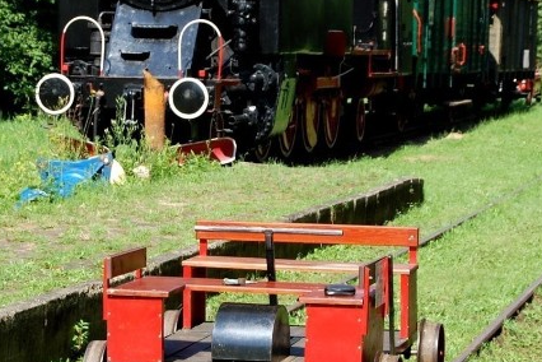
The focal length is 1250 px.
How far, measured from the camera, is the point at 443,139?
25.0 metres

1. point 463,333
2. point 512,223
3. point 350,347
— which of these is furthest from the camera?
point 512,223

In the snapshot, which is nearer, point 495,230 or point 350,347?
point 350,347

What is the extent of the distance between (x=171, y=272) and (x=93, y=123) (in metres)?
7.11

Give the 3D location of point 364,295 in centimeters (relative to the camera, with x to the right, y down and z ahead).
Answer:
(47, 57, 634)

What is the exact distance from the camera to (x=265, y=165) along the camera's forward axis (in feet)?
53.0

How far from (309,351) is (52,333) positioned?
2.18 meters

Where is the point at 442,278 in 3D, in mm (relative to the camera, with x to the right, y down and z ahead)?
(1519, 864, 11165)

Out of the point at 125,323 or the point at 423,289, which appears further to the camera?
the point at 423,289

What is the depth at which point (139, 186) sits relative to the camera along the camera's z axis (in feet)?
44.2

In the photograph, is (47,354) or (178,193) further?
(178,193)

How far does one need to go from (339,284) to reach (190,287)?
3.11 feet

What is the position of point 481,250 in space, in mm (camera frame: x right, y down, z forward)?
(2110, 694, 12605)

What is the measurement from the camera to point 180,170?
14911 mm

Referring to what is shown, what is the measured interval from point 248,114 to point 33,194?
4.56 metres

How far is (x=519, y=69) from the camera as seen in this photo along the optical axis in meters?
35.9

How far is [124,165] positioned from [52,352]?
6557mm

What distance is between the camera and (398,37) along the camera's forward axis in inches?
864

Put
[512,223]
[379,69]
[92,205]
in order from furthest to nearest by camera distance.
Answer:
[379,69]
[512,223]
[92,205]

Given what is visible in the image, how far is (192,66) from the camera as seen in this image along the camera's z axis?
16.3m

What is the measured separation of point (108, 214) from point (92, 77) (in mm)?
4697

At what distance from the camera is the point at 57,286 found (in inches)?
326

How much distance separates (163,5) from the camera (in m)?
16.5
